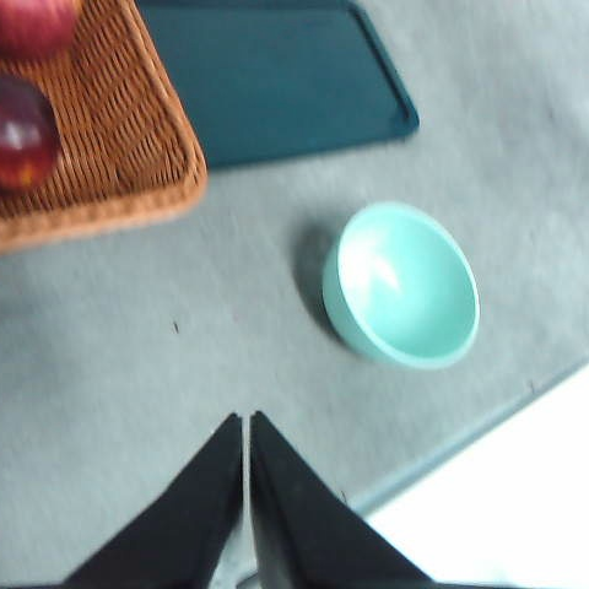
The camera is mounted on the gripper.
Would the NumPy slice img[:, img.shape[1] // 2:] include the pale green bowl located at x=400, y=293?
[A] no [B] yes
[B] yes
Would the centre of the photo get closer to the pale green bowl located at x=400, y=293 if the pale green bowl located at x=400, y=293 were nudged slightly rightward?
[A] yes [B] no
[B] no
Viewed in portrait after a clockwise quarter-turn, does the wicker basket located at x=130, y=168 lie toward the bottom or top?
[A] top [B] bottom
[A] top
Seen through the front of a slide of this image, which side holds the wicker basket located at x=130, y=168, right or left?
[A] right [B] left
[B] left
